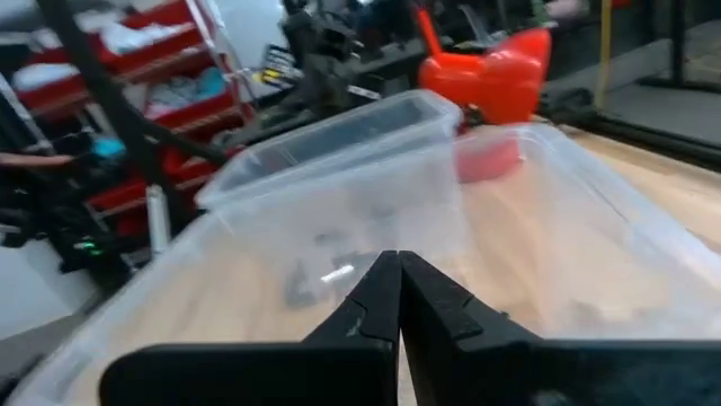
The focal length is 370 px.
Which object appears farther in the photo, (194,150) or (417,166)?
(194,150)

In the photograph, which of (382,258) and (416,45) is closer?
(382,258)

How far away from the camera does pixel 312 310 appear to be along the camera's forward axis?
0.384 meters

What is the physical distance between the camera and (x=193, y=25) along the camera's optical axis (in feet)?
7.313

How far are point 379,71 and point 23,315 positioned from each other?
3.187 meters

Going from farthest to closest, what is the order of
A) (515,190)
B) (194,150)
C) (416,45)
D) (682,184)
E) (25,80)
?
1. (25,80)
2. (416,45)
3. (194,150)
4. (515,190)
5. (682,184)

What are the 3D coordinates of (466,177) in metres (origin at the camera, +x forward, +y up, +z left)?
(0.532, 0.039, -0.144)

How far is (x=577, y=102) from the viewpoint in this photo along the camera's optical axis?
0.607 metres

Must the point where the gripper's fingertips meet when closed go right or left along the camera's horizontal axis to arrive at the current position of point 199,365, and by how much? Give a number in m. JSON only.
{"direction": "left", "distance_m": 0.027}

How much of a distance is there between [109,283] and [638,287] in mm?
3219

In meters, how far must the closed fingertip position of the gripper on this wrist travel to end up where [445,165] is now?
0.245

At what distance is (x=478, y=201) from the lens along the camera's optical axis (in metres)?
0.473

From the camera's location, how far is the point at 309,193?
0.344m

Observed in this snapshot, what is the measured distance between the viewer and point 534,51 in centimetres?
40.1

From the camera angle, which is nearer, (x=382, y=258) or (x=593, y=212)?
(x=382, y=258)

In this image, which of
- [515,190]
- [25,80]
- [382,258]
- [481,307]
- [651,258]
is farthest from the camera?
[25,80]

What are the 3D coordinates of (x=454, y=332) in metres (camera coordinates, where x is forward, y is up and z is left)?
(0.061, -0.021, -0.014)

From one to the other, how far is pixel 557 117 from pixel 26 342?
347.6 centimetres

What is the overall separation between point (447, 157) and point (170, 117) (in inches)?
93.08

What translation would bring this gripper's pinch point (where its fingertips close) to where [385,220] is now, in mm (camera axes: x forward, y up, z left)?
(278, 2, -9)

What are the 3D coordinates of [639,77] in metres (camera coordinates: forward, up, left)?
(3.320, 1.167, -2.487)

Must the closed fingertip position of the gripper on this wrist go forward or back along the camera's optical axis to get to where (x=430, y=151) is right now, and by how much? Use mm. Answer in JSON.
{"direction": "forward", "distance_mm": 221}

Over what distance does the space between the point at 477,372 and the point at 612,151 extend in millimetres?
522

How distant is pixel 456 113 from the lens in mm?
325

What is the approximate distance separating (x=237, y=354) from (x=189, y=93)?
8.869 feet

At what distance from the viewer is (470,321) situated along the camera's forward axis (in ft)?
0.209

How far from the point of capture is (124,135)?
2.188 feet
